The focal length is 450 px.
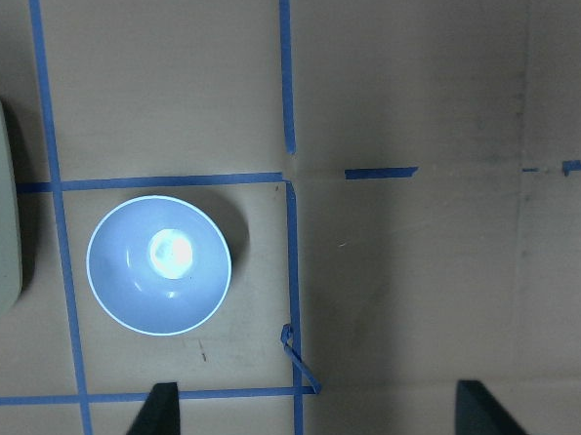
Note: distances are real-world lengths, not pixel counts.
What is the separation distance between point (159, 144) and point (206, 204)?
76mm

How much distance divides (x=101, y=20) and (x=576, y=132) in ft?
1.584

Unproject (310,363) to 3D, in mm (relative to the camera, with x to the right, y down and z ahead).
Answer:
(22, 161, 498)

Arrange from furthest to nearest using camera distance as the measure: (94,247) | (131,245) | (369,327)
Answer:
(369,327), (131,245), (94,247)

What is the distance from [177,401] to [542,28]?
0.477 meters

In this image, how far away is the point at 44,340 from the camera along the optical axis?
48.9 centimetres

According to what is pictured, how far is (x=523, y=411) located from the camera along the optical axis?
0.511 meters

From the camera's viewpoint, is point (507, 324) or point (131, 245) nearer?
point (131, 245)

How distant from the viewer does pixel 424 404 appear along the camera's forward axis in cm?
50.8

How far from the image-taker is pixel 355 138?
1.499 ft

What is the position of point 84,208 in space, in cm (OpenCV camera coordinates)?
(-21.4, -1.0, 46.6)

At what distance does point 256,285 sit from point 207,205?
3.93 inches

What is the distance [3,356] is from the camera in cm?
49.1

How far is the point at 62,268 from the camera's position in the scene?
0.476 m

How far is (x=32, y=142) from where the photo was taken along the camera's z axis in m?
0.453

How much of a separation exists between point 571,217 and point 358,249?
22.4 centimetres

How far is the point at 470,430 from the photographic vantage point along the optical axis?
13.4 centimetres

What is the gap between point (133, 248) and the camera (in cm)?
46.2

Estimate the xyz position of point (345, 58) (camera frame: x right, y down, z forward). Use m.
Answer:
(0.053, -0.156, 0.444)

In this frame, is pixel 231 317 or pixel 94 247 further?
pixel 231 317

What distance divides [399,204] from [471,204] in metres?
0.074

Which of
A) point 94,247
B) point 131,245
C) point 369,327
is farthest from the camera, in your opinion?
point 369,327
